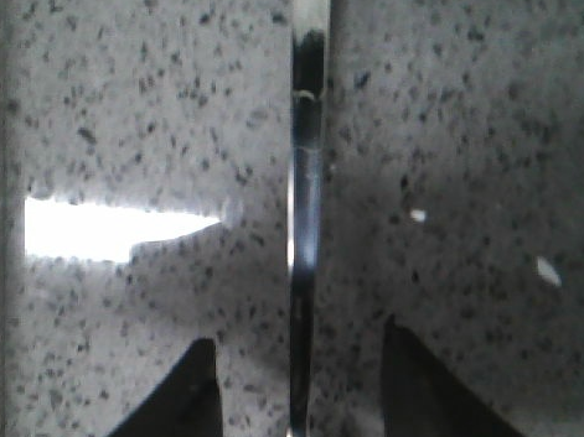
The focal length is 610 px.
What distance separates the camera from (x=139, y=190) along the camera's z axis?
0.137 m

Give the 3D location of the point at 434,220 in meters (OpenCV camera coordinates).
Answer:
(0.031, 0.001, 0.134)

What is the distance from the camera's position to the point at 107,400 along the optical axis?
0.148 metres

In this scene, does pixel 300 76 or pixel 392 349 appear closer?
pixel 392 349

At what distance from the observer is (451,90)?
0.422ft

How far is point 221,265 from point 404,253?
0.042 m

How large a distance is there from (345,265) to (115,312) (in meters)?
0.055

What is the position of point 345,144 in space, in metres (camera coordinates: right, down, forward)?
(0.012, -0.016, 0.132)

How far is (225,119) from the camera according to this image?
0.133 meters

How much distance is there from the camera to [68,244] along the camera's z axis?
0.461ft

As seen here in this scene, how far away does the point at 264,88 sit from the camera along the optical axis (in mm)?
131

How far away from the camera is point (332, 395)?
0.471 ft

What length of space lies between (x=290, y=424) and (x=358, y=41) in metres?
0.088

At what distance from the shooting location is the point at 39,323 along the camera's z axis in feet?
0.476

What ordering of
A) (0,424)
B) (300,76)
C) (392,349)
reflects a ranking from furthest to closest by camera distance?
(0,424) > (300,76) > (392,349)

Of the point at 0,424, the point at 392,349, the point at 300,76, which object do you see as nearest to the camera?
the point at 392,349

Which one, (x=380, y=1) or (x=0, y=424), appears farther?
(x=0, y=424)

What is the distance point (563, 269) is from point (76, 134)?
111mm

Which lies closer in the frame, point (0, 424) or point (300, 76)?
point (300, 76)

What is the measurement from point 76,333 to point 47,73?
0.197 ft

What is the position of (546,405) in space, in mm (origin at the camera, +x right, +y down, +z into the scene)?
(58, 43, 141)

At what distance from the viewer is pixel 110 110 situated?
13.4 cm
